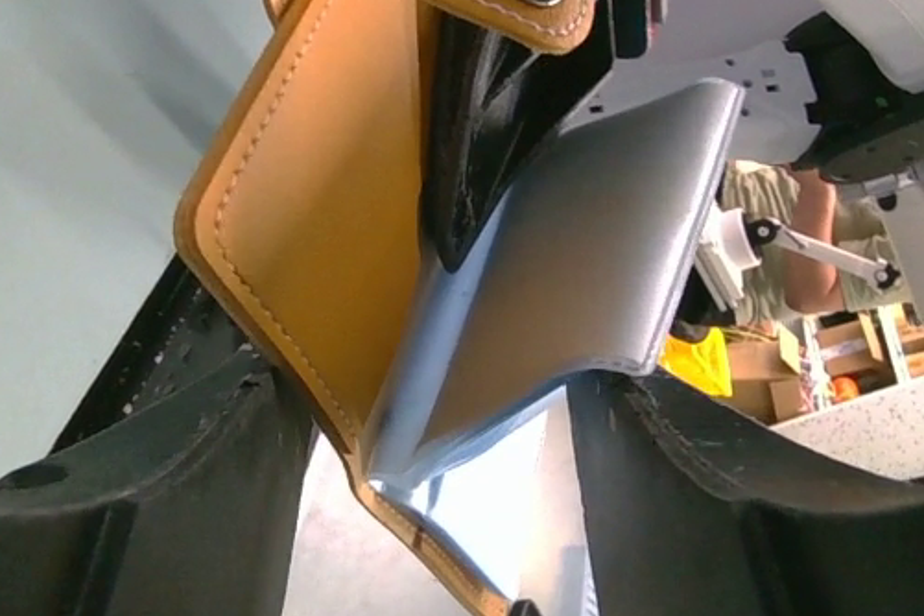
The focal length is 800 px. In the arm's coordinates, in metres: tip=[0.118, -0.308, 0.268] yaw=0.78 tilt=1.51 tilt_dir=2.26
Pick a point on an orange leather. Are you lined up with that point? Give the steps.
Orange leather: pixel (296, 229)
Where the gripper would land, going straight down: (442, 327)
Offset right in the image ~ -0.044 m
Offset up in the image ~ -0.003 m
Image right, in the arm's axes = (cos(yaw), sin(yaw)) = (cos(0.78), sin(0.78)) = (0.711, 0.703)
Image up, in the arm's axes = (-sin(yaw), cos(yaw)) = (-0.703, 0.711)
Move = offset right * image right + offset up * image up = -0.044 * (0.711, 0.703) + (-0.003) * (-0.703, 0.711) = (-0.029, -0.033) m
Target = tip + move = (0.118, -0.308) + (-0.029, -0.033) = (0.089, -0.341) m
Length of the move = sqrt((-0.029)**2 + (-0.033)**2) = 0.044 m
Lined up (within 0.02 m)? 0.044 >= 0.02, so no
